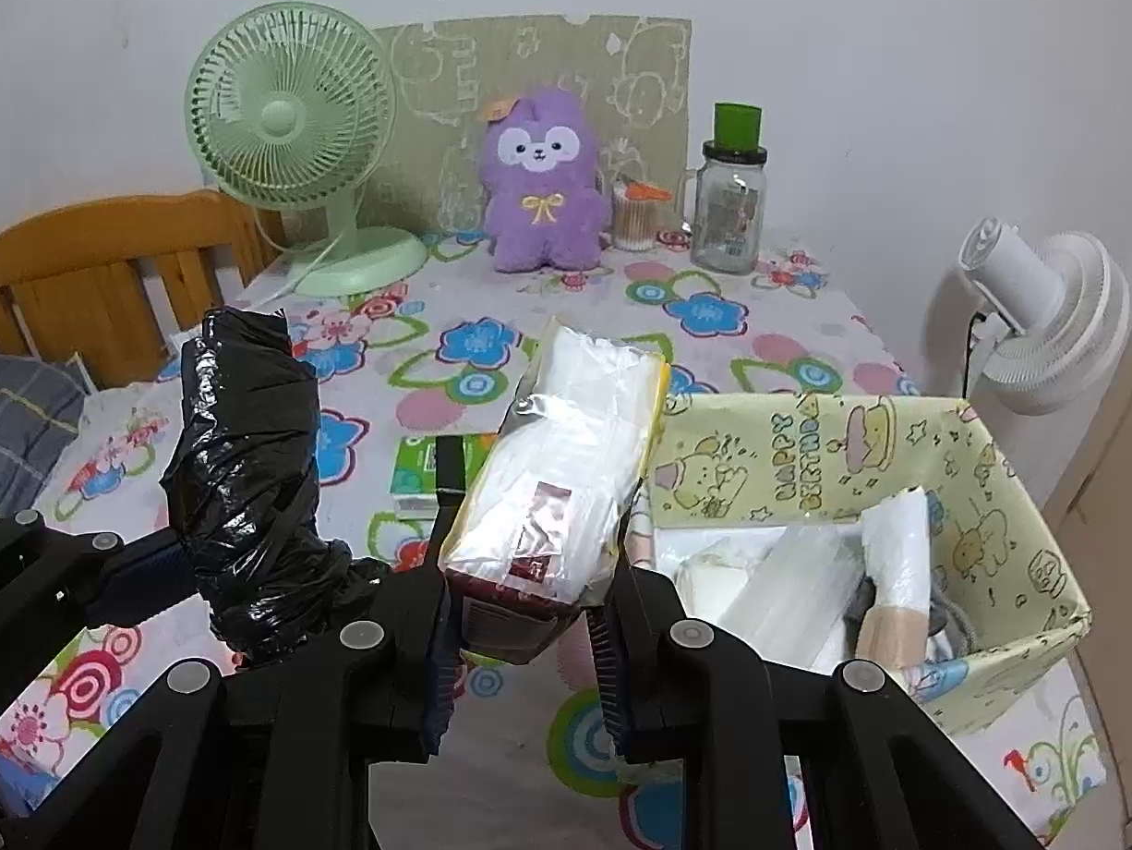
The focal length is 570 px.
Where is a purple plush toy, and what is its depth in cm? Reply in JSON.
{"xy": [539, 156], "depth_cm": 59.0}
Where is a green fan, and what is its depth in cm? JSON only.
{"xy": [288, 102], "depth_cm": 44.0}
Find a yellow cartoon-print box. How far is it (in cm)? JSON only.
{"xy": [729, 460], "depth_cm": 27.1}
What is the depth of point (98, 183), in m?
0.703
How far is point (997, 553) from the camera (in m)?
0.191
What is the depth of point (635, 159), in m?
0.676
